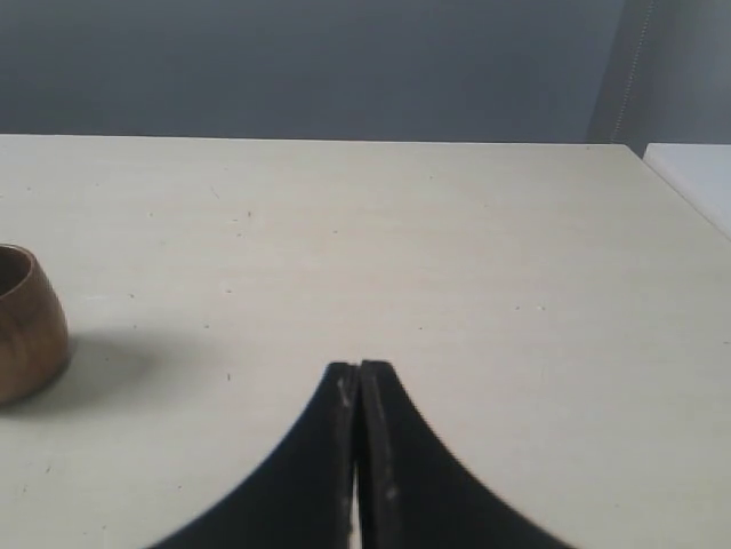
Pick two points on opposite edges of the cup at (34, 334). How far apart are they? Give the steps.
Real size ≈ 7.9 cm
Edges: (34, 256), (34, 392)
Size in the image = 392 − 256 = 136 px
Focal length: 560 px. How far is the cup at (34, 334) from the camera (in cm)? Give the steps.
Depth = focal length × real size / size in the image = 560 × 7.9 / 136 = 32.5 cm
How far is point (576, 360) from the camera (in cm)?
37.9
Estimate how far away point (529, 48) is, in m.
0.848
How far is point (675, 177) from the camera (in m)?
0.605
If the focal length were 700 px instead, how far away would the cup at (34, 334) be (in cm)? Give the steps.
Depth = focal length × real size / size in the image = 700 × 7.9 / 136 = 40.7 cm
